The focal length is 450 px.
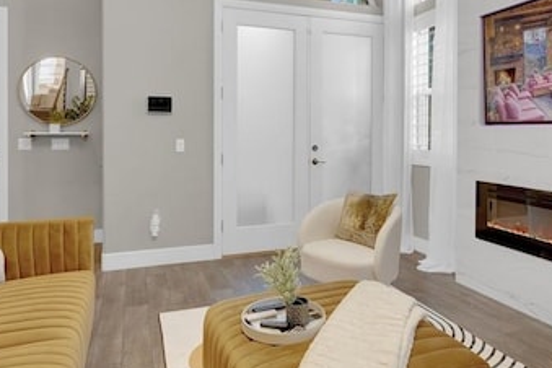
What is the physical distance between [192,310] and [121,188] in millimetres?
1516

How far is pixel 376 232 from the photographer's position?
3378mm

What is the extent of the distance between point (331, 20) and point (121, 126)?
2.46m

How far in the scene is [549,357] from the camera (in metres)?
2.63

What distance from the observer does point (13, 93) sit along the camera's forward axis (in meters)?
4.72

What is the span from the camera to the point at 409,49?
4649mm

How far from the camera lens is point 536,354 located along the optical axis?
2673mm

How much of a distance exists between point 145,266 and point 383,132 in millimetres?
2847

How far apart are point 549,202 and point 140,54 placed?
359 cm

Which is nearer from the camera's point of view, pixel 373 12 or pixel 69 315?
pixel 69 315

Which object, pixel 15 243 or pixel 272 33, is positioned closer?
pixel 15 243

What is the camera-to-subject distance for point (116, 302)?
3.51 metres

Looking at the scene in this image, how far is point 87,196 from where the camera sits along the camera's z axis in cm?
507

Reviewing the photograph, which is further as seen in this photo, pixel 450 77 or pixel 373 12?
pixel 373 12

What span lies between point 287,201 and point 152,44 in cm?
209

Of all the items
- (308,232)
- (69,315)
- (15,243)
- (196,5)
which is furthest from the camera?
(196,5)

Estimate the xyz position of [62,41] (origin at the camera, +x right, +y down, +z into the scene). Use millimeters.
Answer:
(-2304, -1562, 4802)

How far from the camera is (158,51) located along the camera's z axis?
423cm

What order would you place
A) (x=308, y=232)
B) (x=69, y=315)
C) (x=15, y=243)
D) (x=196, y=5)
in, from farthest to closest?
(x=196, y=5) > (x=308, y=232) > (x=15, y=243) > (x=69, y=315)

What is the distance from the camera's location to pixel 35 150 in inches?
191

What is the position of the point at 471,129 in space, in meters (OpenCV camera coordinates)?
(1.60, -0.46, 3.61)

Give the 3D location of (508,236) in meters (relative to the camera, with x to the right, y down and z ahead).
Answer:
(1.73, 0.38, 3.35)

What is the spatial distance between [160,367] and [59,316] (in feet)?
2.13
